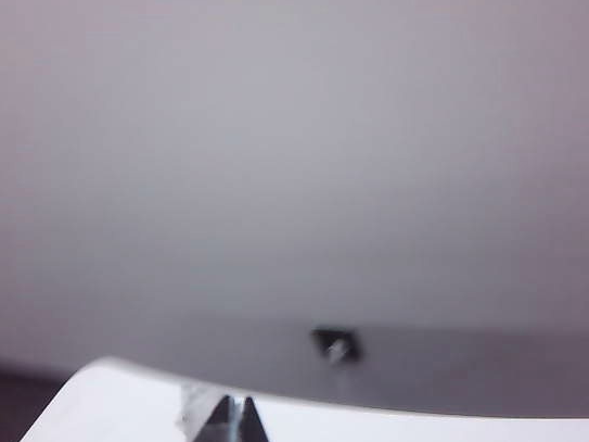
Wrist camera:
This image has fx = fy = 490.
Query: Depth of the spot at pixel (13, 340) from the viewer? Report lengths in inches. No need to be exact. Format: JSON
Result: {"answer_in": 61}
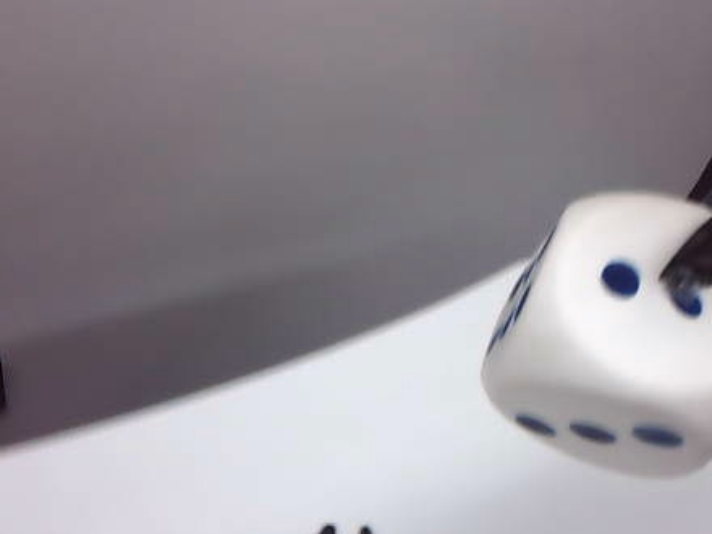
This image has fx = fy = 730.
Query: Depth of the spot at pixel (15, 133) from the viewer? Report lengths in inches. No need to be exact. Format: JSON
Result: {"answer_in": 28}
